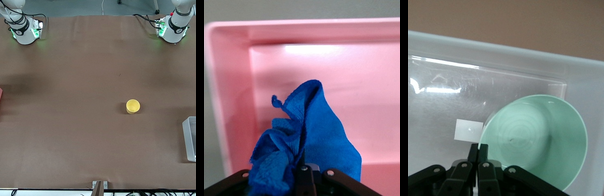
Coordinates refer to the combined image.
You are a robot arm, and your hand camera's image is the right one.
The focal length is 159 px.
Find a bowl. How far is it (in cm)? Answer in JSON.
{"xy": [536, 138], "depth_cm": 21.7}
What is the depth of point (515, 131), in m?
0.215
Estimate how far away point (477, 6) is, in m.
0.255
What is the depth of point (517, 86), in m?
0.264
